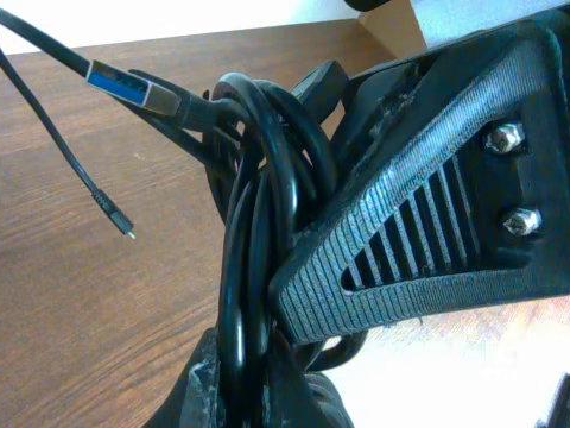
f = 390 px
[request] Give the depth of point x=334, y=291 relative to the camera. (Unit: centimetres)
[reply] Approximately 8.4 centimetres.
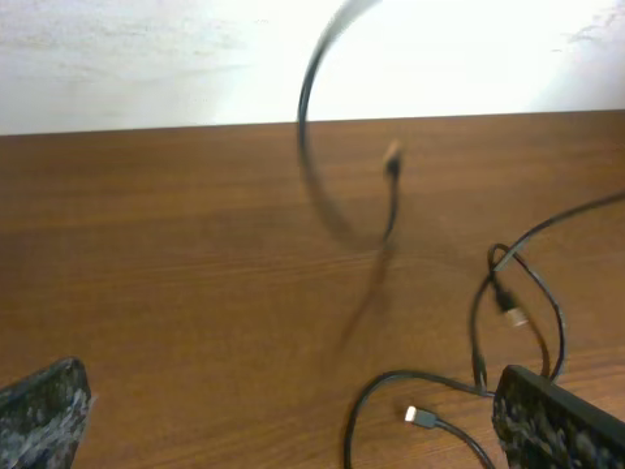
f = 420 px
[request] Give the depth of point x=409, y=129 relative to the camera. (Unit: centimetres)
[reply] Approximately 64.5 centimetres.
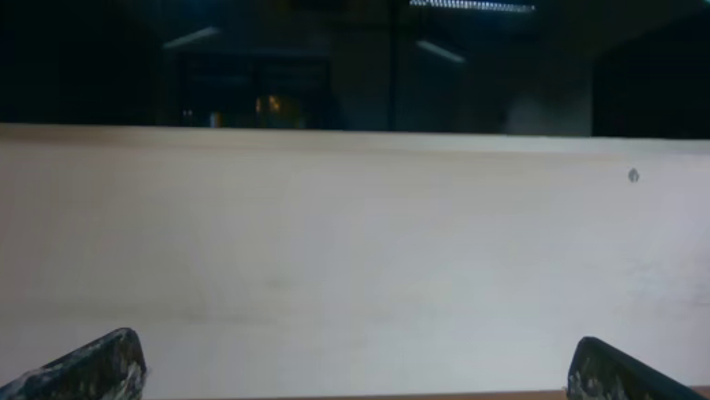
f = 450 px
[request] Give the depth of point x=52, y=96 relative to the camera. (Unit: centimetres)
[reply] Approximately 62.8 centimetres.
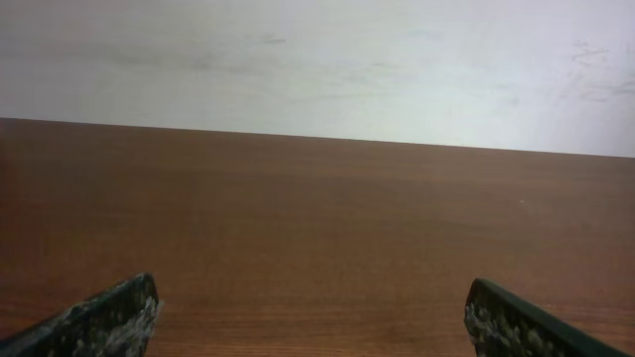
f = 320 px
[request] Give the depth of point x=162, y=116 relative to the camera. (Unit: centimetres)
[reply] Approximately 60.8 centimetres.
